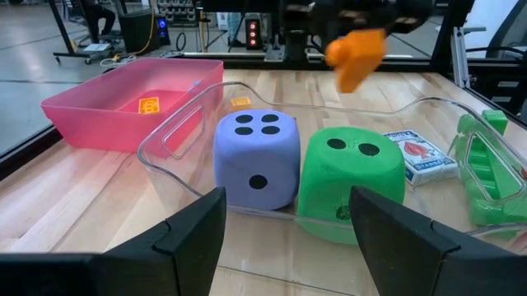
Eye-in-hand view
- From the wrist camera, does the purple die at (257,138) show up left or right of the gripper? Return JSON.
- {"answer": "left"}
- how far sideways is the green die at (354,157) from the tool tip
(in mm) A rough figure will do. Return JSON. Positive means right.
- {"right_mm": 60}
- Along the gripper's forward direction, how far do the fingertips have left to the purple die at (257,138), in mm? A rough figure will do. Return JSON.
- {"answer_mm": 130}
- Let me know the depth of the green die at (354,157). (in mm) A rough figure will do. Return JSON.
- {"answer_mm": 212}
